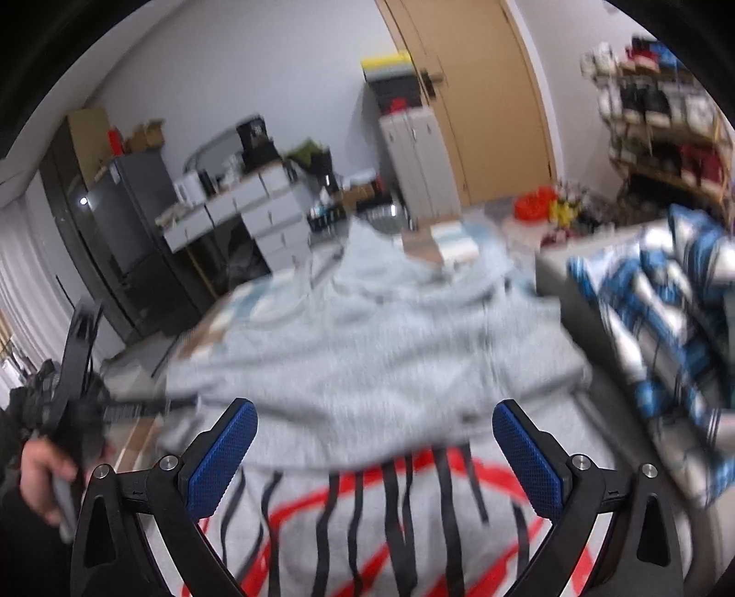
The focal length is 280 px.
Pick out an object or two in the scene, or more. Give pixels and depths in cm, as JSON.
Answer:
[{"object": "tan door", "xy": [483, 101], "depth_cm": 134.4}, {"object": "hoodie", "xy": [368, 349], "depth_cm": 27.6}]

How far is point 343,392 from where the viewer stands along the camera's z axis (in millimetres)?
249

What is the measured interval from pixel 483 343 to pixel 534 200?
1.518 m

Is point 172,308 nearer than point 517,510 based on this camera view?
No

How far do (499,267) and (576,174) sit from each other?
1.922 metres

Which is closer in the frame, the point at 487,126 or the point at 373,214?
the point at 373,214

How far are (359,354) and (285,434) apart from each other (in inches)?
4.13

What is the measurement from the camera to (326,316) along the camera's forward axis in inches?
14.49

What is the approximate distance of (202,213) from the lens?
1.289 m

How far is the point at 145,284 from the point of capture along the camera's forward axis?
149.5 centimetres

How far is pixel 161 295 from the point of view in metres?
1.557

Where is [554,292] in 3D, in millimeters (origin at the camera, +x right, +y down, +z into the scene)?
(188, -28, 258)

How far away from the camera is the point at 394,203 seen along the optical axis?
3.861 ft

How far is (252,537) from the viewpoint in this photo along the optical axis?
0.515 feet

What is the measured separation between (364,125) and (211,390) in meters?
1.744

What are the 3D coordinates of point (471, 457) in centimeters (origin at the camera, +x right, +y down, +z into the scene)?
(6.6, 9.7, 17.4)

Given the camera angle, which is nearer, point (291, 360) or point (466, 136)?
point (291, 360)

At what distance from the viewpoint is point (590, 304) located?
190 millimetres
